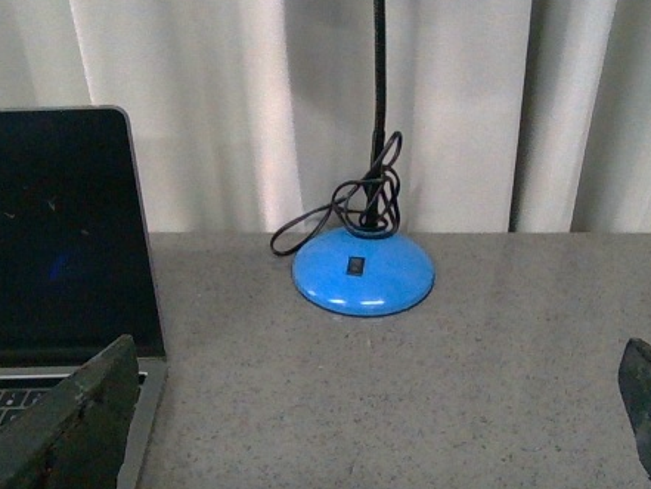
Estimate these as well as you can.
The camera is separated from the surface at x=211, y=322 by 0.529 meters.
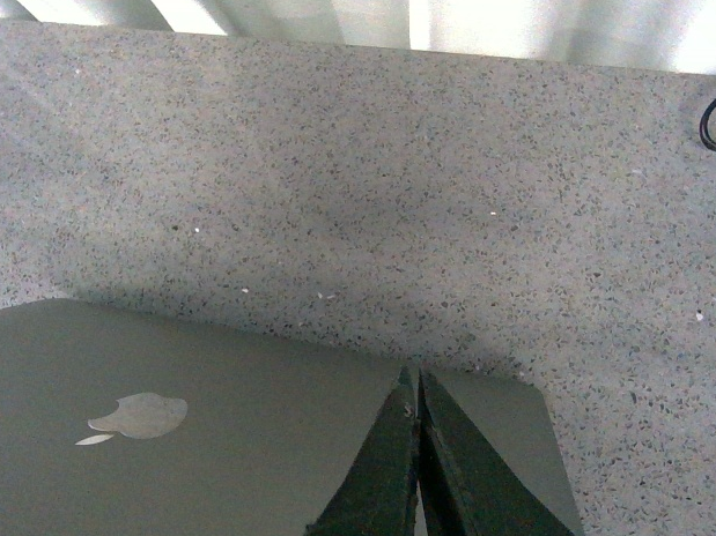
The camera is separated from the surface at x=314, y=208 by 0.300 meters.
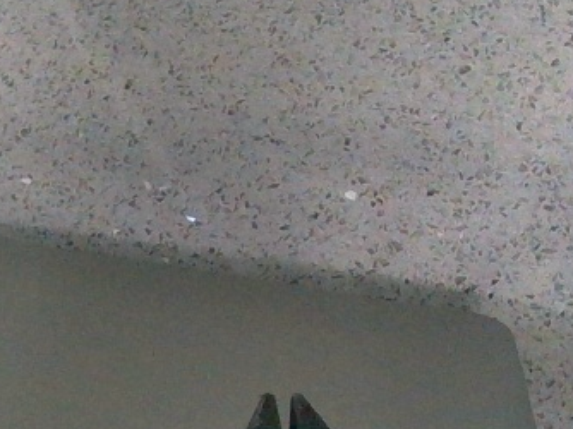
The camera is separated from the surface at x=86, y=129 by 0.261 meters.
